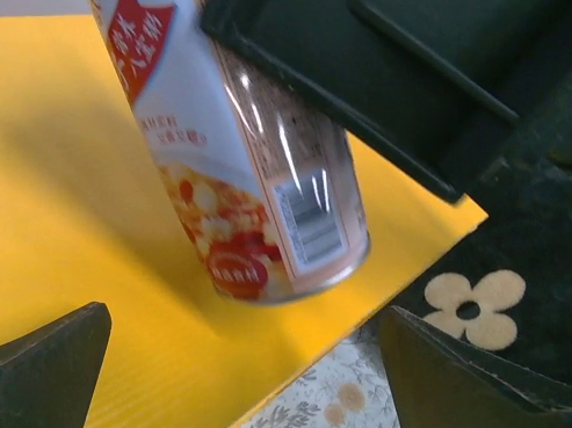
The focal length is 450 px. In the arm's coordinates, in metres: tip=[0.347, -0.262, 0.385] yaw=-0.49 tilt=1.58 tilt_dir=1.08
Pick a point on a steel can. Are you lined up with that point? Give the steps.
Steel can: pixel (255, 166)
Where the gripper would land if it went straight down: (238, 316)
Error right in the image: about -0.013 m (measured in the arm's xy plane; from this camera angle, the point appears right of the landing spot)
Error up in the image: about 0.018 m
Image right, in the arm's axes = (cos(yaw), sin(yaw)) = (cos(-0.49), sin(-0.49)) = (0.882, -0.471)
Image up, in the arm's axes = (-sin(yaw), cos(yaw)) = (0.471, 0.882)
Move = error right * image right + error up * image up = -0.013 * (0.882, -0.471) + 0.018 * (0.471, 0.882) = (-0.003, 0.022) m
Target = tip + move = (0.347, -0.262) + (-0.003, 0.022) = (0.344, -0.240) m
Distance to move = sqrt((-0.003)^2 + 0.022^2) = 0.022 m
Lined up (within 0.02 m)? 0.022 >= 0.02, so no
